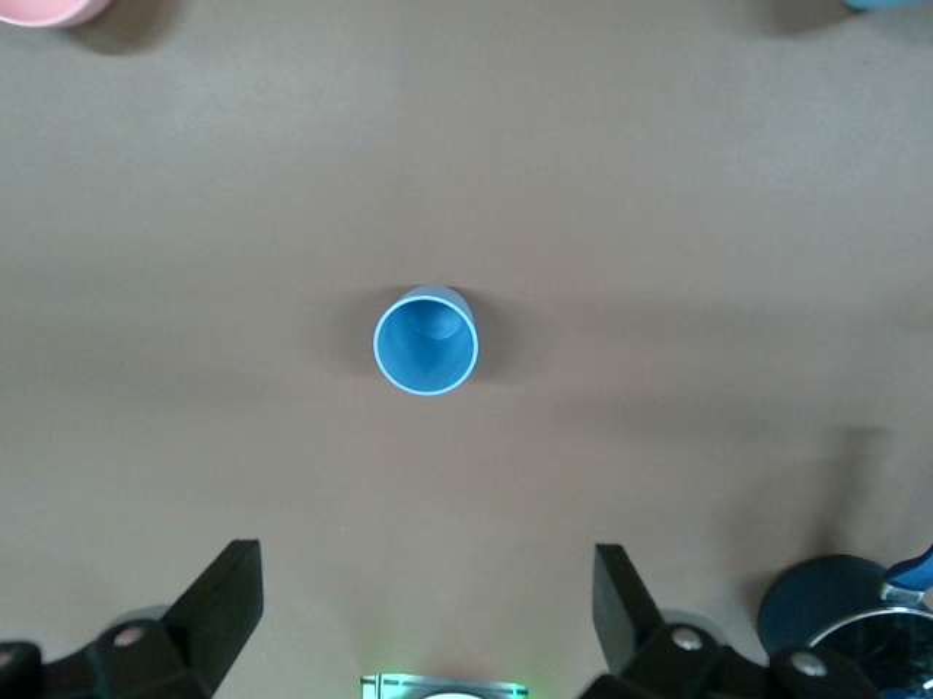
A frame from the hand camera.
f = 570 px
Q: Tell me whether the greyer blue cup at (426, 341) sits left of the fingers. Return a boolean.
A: true
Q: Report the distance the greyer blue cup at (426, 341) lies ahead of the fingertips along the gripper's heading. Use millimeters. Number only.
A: 363
